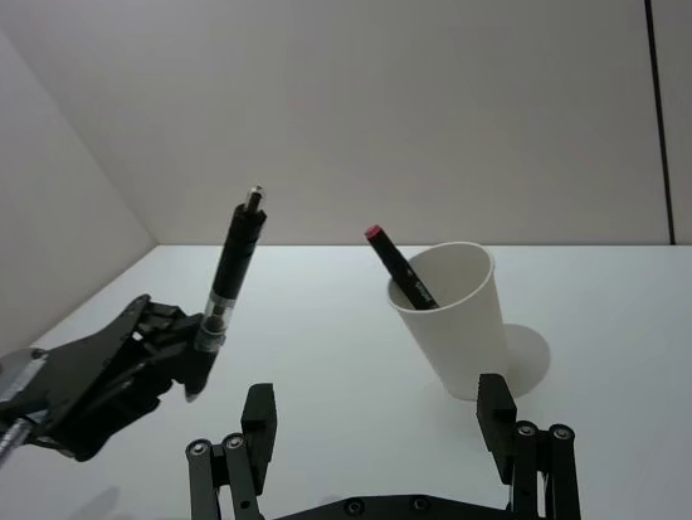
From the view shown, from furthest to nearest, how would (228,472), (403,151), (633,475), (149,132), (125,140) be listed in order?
(125,140)
(149,132)
(403,151)
(633,475)
(228,472)

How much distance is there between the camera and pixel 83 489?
1.846 ft

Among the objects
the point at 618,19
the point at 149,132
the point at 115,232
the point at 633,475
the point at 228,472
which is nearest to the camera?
the point at 228,472

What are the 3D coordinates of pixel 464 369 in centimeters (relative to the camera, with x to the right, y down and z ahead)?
(9.6, 8.8, 39.6)

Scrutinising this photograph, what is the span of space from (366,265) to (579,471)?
1.270 ft

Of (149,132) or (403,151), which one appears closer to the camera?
(403,151)

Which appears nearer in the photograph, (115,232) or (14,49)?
(14,49)

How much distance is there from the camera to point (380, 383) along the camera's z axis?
0.493 meters

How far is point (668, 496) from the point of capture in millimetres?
306

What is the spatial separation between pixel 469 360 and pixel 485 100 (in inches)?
10.11

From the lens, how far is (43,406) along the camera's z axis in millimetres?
268

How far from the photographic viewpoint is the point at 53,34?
78.4 cm

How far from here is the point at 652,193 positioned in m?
0.448

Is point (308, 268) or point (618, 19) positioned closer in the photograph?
point (618, 19)

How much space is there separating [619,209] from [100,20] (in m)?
0.723

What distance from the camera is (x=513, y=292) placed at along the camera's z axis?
51.3 cm

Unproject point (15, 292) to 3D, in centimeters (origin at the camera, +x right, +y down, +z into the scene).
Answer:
(-57.5, 5.7, 88.0)

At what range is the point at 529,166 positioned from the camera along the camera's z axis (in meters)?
0.501

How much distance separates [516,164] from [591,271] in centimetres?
13.3

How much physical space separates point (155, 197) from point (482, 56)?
0.702 metres

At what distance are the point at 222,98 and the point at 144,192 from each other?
0.366m

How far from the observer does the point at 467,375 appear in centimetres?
40.1

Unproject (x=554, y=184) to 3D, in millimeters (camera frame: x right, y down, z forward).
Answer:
(214, -78, 498)
